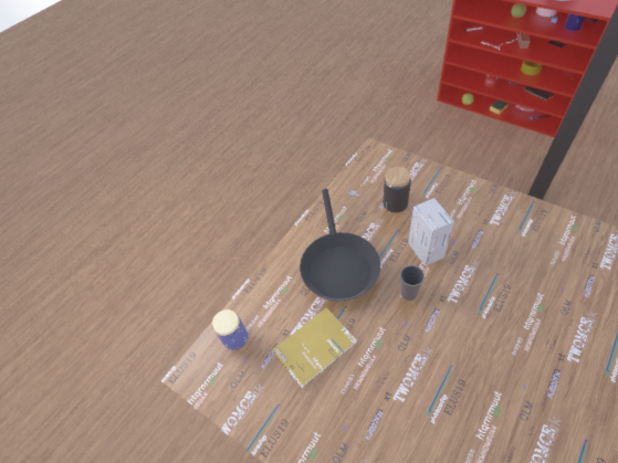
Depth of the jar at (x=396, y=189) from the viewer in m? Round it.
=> about 1.3 m
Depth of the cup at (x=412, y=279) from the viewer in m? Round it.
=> about 1.2 m
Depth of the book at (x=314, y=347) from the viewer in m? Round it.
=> about 1.1 m
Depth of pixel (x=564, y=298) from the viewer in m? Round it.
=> about 1.1 m
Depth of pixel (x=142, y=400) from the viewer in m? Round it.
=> about 1.8 m
